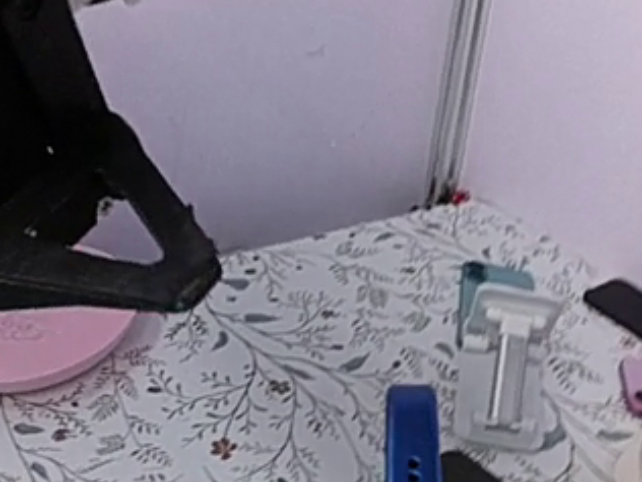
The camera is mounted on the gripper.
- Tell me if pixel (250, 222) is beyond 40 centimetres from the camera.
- Yes.
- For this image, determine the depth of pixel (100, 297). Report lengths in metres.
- It's about 0.161 metres away.
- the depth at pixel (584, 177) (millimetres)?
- About 701 millimetres from the camera.
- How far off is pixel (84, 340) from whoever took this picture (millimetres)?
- Around 524 millimetres.
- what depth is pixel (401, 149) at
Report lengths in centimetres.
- Around 83.8 centimetres.
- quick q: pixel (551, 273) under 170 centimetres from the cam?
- Yes.
